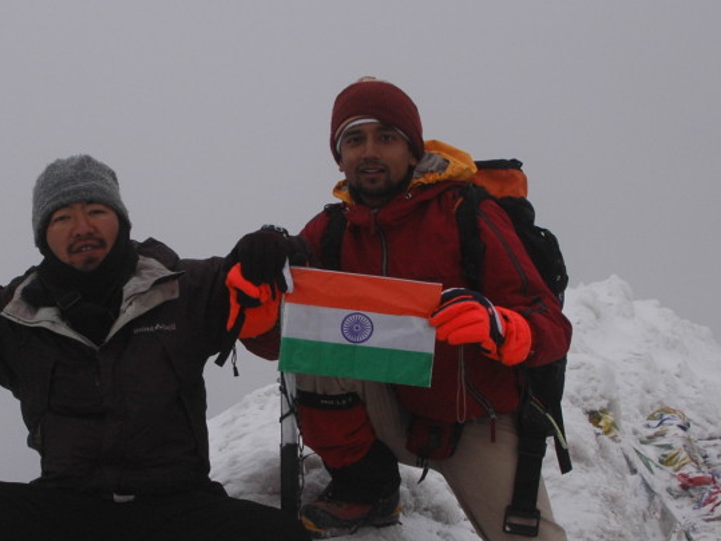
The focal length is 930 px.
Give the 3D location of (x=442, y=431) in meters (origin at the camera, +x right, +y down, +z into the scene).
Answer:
(0.33, 0.67, 3.89)

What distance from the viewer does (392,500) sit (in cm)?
443

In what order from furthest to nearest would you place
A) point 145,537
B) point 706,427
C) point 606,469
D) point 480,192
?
point 706,427 → point 606,469 → point 480,192 → point 145,537

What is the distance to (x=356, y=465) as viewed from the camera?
4.25m

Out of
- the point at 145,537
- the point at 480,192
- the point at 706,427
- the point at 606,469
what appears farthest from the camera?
the point at 706,427

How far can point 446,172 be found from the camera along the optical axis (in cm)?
391

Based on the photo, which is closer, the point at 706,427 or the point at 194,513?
the point at 194,513

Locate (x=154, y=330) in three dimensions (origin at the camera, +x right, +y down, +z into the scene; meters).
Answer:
(-0.81, 0.23, 3.57)

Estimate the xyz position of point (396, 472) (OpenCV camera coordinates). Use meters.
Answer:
(0.17, 0.96, 4.44)

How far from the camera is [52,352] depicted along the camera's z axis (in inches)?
137

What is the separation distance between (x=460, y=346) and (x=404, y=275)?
1.21 feet

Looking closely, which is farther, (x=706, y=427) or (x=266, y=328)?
(x=706, y=427)

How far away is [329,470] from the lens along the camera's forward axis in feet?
14.4

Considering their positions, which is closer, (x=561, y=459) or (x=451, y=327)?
(x=451, y=327)

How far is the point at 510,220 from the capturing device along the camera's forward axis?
13.2 feet

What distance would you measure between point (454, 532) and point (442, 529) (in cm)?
6

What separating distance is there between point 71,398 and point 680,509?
4.37 m

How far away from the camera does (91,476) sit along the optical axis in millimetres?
3382

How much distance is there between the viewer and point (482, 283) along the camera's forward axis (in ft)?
12.5

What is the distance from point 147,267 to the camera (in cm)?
369

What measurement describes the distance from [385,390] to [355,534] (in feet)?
2.48

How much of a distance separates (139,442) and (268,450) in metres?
1.56

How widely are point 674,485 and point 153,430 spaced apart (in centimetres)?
432
